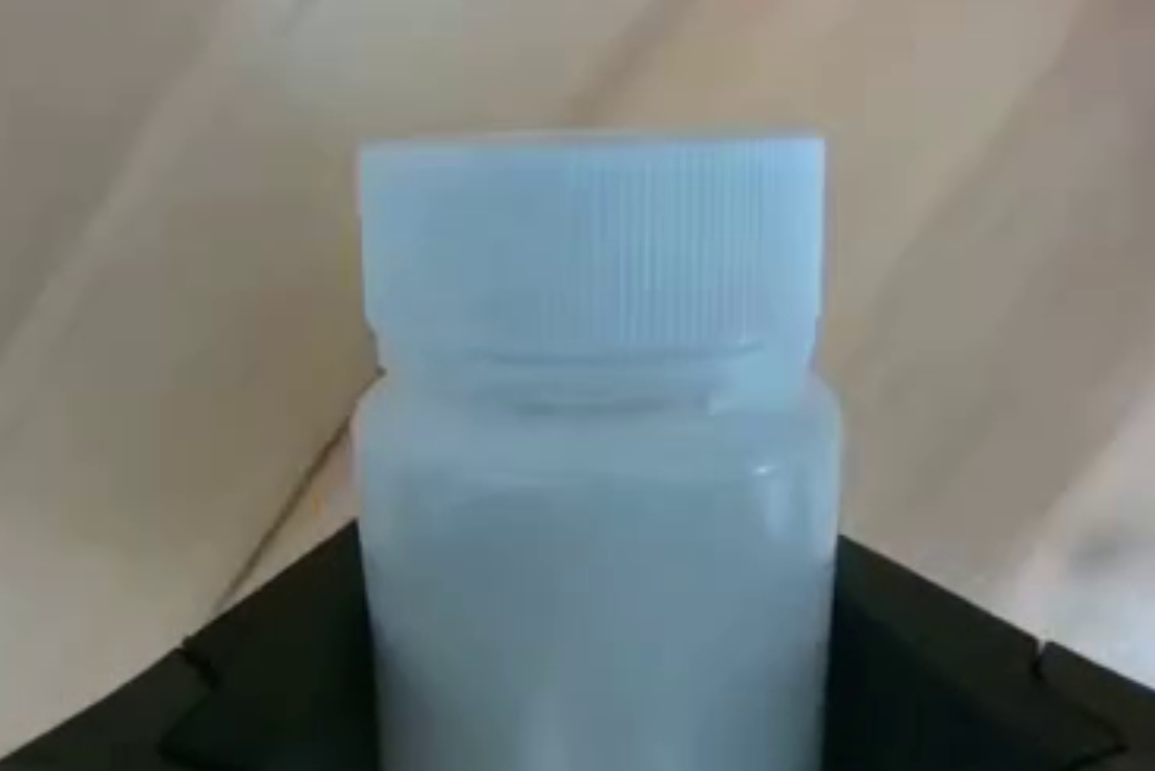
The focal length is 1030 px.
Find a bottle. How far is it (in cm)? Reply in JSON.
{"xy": [593, 423], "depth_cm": 7.4}
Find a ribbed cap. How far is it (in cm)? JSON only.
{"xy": [564, 247], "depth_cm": 7.0}
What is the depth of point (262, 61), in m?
0.119
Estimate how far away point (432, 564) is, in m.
0.077
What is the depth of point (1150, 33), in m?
0.137
